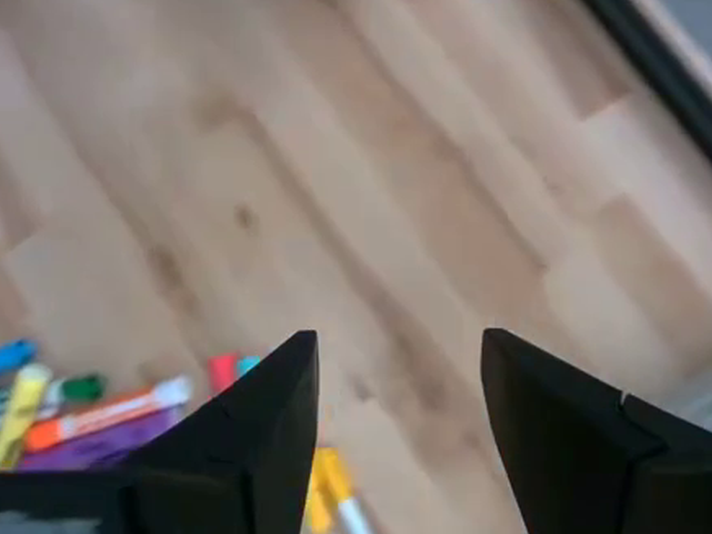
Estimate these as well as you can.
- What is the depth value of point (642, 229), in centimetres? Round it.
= 35
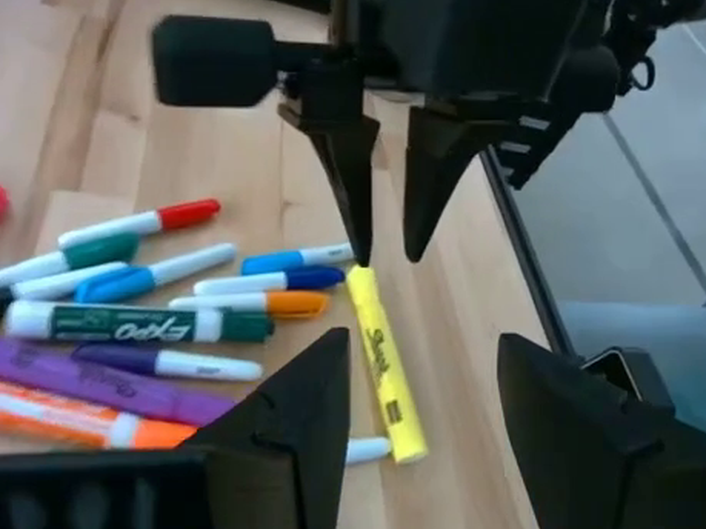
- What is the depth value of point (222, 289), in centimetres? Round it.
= 28
